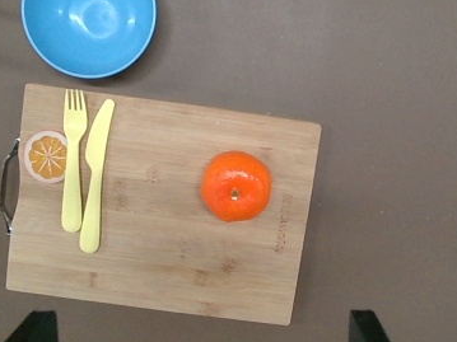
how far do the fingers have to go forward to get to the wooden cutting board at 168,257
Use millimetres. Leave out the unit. 389
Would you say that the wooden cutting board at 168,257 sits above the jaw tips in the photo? Yes.
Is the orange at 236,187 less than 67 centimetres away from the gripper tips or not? Yes.
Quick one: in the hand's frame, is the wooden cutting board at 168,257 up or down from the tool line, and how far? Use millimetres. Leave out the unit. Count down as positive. 112
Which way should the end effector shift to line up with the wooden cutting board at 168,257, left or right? left
